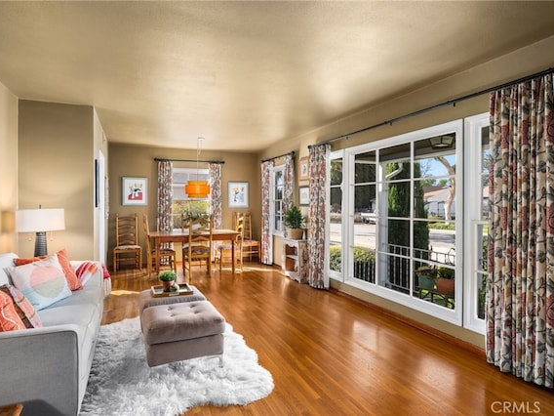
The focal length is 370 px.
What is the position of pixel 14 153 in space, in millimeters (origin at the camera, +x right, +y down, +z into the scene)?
(-2941, -606, 4227)

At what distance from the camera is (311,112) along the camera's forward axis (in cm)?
503

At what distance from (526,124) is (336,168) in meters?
3.16

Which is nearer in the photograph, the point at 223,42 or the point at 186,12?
the point at 186,12

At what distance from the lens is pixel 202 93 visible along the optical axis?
4.12 m

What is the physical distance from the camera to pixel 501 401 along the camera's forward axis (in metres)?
2.52

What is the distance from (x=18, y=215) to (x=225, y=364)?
2615 millimetres

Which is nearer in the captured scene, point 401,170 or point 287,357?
point 287,357

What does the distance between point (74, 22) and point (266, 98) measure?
7.18ft

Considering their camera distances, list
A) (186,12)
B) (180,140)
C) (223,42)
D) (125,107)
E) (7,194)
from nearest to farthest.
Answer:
(186,12) → (223,42) → (7,194) → (125,107) → (180,140)

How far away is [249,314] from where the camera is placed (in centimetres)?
449

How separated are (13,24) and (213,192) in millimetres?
6023

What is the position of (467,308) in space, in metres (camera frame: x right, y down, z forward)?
(1.78, 0.93, 3.45)

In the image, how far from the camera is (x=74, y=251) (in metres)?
4.63

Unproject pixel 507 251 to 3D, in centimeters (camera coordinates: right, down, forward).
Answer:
(181, 34, 290)

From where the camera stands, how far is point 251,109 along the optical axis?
15.9 ft

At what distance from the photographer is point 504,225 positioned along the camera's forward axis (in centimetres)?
293

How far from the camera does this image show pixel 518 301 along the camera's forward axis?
282 cm

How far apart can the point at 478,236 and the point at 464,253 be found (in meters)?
0.20

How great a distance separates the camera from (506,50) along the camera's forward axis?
295 cm

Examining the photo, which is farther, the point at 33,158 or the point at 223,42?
the point at 33,158

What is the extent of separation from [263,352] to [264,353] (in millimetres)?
46

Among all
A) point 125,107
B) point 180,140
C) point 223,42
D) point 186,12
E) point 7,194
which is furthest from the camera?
point 180,140
